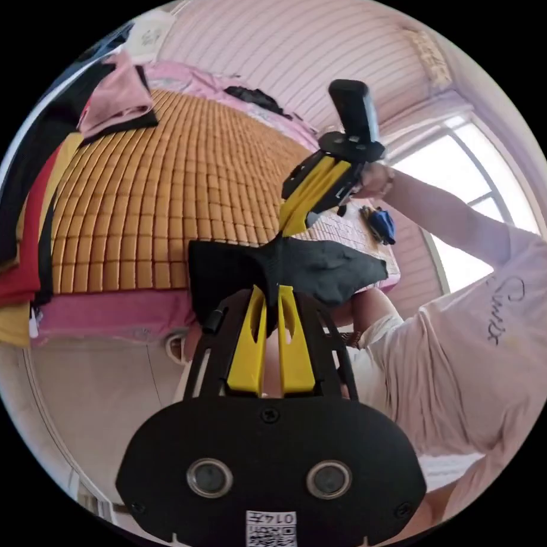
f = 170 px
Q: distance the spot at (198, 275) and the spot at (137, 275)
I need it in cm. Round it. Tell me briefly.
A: Roughly 9 centimeters in a straight line.
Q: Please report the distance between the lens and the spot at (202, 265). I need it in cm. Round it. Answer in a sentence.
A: It's 24 centimeters away.
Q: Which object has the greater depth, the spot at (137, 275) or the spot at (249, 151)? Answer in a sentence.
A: The more distant is the spot at (249, 151).
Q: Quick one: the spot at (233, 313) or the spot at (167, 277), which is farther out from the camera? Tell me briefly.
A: Probably the spot at (167, 277).
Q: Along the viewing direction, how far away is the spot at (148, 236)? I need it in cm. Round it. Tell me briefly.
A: Maybe 22 centimeters.
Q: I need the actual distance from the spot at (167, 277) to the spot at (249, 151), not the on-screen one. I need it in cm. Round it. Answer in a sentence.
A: My estimate is 50 centimeters.
